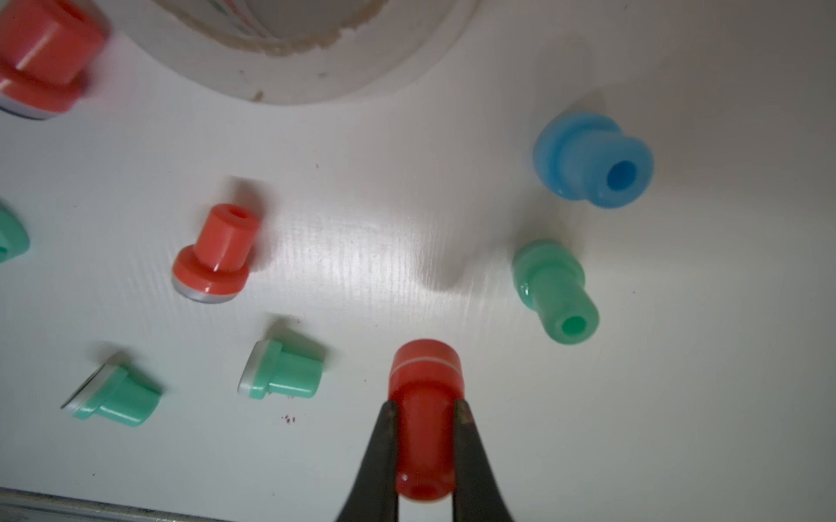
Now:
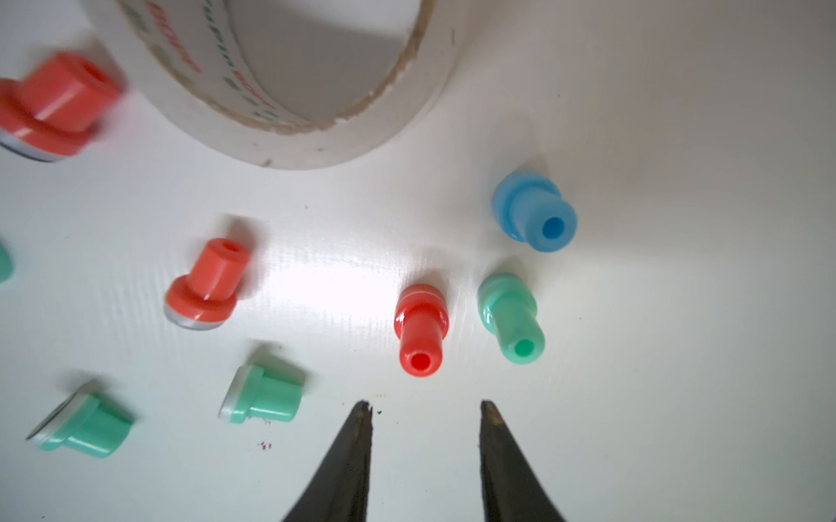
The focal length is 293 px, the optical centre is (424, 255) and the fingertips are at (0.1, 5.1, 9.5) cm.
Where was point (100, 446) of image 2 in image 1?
[130, 415]
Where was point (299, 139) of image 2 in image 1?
[295, 61]
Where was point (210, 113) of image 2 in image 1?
[184, 31]
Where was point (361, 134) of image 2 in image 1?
[373, 49]
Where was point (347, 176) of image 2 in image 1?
[360, 122]
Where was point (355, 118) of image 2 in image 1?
[365, 27]
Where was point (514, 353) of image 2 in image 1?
[561, 332]
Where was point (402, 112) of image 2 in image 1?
[425, 14]
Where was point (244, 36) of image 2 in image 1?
out of view
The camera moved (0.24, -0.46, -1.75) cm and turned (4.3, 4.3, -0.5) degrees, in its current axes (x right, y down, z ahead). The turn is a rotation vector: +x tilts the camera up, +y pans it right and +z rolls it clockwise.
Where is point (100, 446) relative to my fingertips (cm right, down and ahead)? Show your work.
In image 1: (130, 415)
Lens distortion: small
With the camera's turn undone = (130, 415) rotated by (-4.3, -4.3, 0.5) degrees = (64, 458)
Shift in x = 64 − 100 = -36 px
Pixels from centre = 64 − 424 = -360 px
Depth = (focal length × move right − pixels from centre × move ahead) / shift = (293 × 0.24 − (-360) × (-1.75)) / (-36) = (70.32 − 630) / (-36) = -559.68 / (-36) = 15.5 cm
Right of the camera ≈ -17.3 cm
Down from the camera ≈ 9.4 cm
From the fingertips = (right, down, depth) − fingertips = (-17.3, 9.4, 15.5) − (0.1, 5.1, 9.5) = (-17.4, 4.3, 6.0) cm
Would the fingertips close on that exact spot? no
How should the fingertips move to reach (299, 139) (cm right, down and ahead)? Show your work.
In image 1: (295, 61)
Lens distortion: small
With the camera's turn undone = (295, 61) rotated by (-4.3, -4.3, 0.5) degrees = (276, 84)
Shift in y = 84 − 139 = -55 px
Pixels from centre = 84 − 255 = -171 px
Depth = (focal length × move down − pixels from centre × move ahead) / shift = (293 × (-0.46) − (-171) × (-1.75)) / (-55) = (-134.78 − 299.25) / (-55) = -434.03 / (-55) = 7.9 cm
Right of the camera ≈ -3.4 cm
Down from the camera ≈ -2.9 cm
From the fingertips = (right, down, depth) − fingertips = (-3.4, -2.9, 7.9) − (0.1, 5.1, 9.5) = (-3.5, -8.0, -1.6) cm
Would the fingertips close on that exact spot? no
